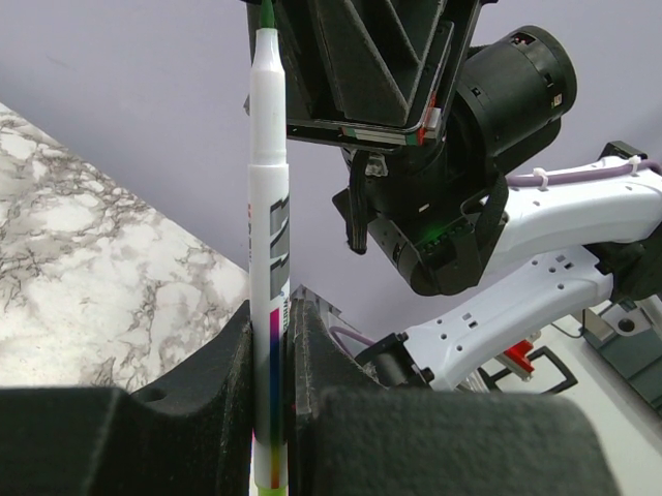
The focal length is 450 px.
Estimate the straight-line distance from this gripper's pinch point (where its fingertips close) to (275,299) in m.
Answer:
0.038

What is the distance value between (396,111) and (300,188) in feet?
1.789

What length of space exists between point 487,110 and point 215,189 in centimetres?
50.1

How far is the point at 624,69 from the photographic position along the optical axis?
652mm

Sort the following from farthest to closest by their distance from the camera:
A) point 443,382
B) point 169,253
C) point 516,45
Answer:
point 169,253 > point 443,382 > point 516,45

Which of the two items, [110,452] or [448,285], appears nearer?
[110,452]

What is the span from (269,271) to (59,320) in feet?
1.141

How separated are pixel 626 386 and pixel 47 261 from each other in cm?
262.8

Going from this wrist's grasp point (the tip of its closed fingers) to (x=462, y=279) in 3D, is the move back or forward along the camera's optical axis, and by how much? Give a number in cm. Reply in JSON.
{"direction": "forward", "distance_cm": 14.8}

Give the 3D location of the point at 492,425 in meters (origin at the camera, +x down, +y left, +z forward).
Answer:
(0.013, -0.012, 0.034)

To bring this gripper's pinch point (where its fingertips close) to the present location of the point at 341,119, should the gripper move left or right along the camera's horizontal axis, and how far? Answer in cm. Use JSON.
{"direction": "right", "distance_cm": 2.2}

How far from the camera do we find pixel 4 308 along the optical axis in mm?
341

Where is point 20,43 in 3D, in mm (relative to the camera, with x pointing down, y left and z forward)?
(-273, 414, 566)

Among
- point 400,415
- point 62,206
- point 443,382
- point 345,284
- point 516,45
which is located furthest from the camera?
point 345,284

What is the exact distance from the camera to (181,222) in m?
0.690

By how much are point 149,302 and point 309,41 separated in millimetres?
408

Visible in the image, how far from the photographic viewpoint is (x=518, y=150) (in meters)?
0.280

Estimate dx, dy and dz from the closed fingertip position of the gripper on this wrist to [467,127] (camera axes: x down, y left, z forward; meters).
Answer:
(-0.087, -0.094, 0.108)

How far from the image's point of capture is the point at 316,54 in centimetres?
14.0

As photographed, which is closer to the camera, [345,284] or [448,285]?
[448,285]

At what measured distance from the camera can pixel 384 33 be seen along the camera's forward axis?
14.5 cm

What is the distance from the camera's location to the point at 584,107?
672mm

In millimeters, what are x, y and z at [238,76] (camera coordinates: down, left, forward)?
(-235, 128, 609)

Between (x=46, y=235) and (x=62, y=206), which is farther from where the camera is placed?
(x=62, y=206)

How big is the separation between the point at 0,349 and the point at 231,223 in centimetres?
41.3

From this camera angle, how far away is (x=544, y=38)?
250 millimetres

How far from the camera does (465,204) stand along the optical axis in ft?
0.928
